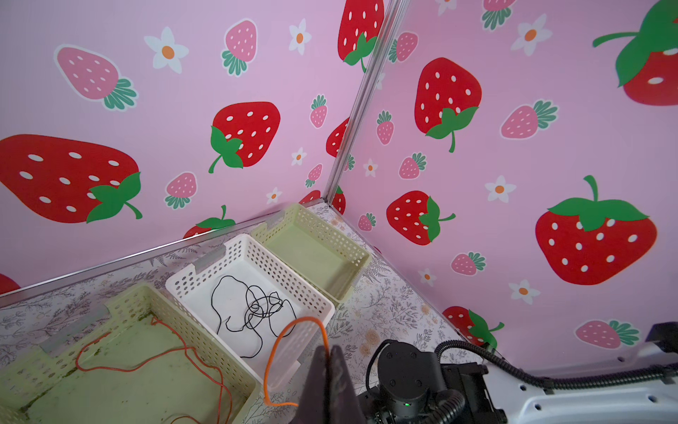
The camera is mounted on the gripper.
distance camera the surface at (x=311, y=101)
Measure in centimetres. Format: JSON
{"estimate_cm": 66.7}

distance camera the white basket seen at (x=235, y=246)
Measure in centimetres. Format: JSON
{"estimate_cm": 59.4}

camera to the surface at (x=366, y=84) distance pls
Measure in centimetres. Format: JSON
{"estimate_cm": 75.1}

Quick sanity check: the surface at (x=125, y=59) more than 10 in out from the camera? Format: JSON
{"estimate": true}

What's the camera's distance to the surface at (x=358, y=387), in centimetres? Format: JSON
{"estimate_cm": 51.6}

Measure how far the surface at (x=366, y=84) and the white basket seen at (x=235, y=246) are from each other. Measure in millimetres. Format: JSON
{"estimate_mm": 604}

